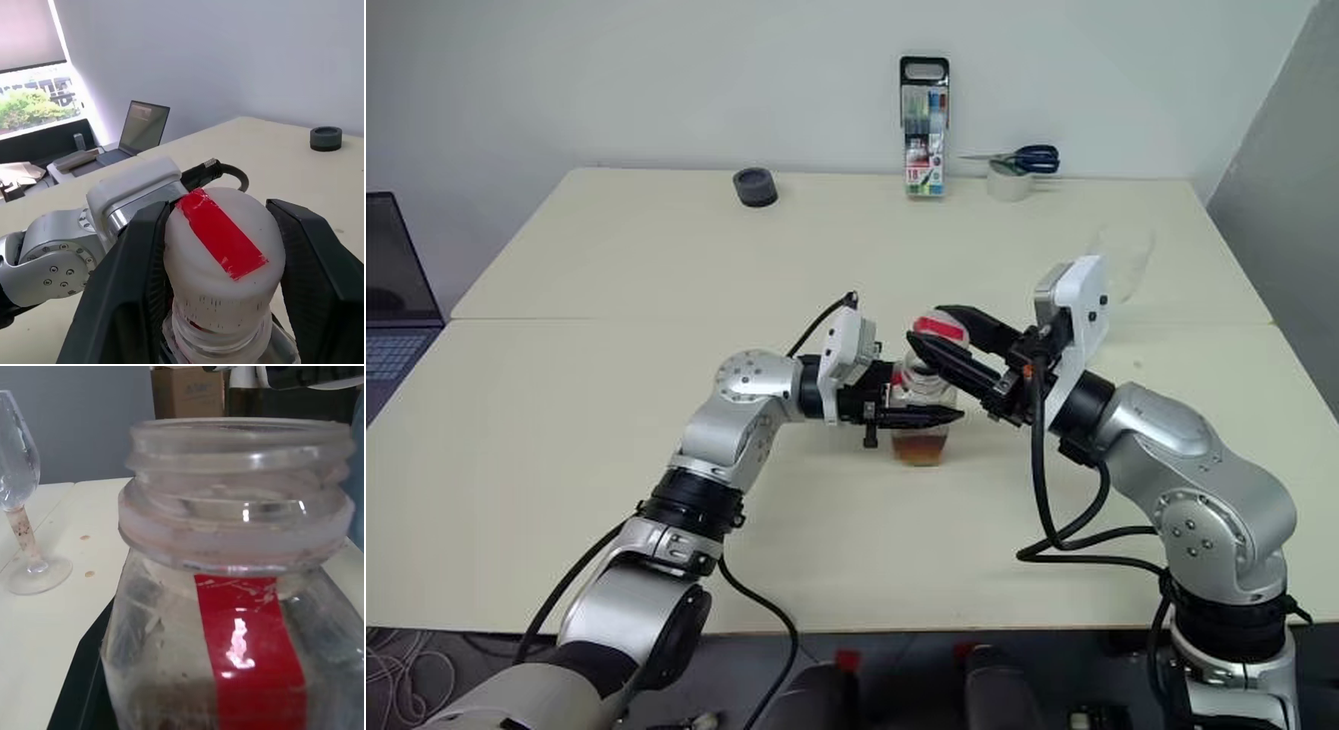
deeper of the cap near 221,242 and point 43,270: Point 43,270.
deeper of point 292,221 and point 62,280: Point 62,280.
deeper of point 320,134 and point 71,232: Point 320,134.
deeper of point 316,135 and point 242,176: Point 316,135.
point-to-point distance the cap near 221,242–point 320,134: 63.8 cm.
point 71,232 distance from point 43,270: 3.5 cm.
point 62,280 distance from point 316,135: 58.7 cm.
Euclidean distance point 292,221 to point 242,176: 11.7 cm.
